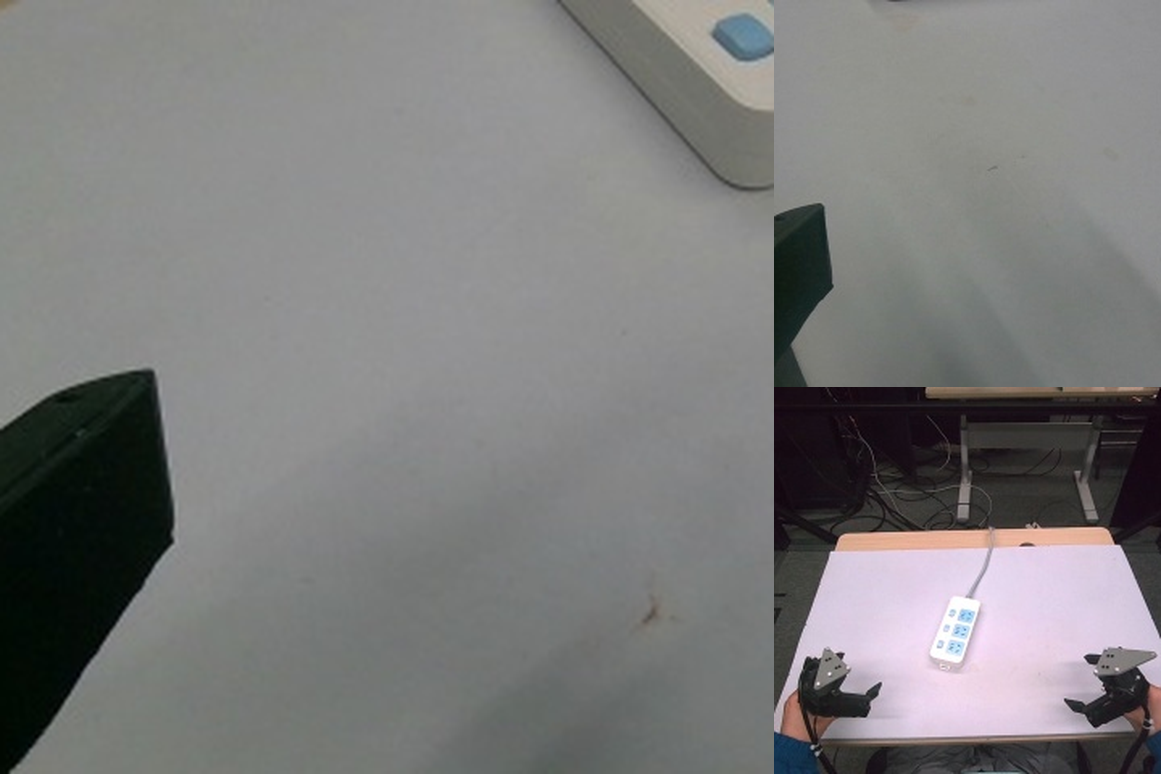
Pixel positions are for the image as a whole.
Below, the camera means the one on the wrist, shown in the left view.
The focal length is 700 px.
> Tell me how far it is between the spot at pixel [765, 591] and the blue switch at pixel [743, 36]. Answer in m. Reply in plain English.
I'd say 0.152 m.
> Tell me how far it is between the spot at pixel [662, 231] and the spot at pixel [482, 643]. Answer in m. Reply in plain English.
I'd say 0.127 m.
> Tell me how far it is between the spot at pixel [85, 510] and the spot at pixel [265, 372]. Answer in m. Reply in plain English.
I'd say 0.129 m.
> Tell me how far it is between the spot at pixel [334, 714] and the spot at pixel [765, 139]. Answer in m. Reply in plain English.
I'd say 0.182 m.
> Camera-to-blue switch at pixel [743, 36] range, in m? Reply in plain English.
Depth: 0.188 m.
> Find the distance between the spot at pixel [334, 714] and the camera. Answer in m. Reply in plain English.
0.149 m.
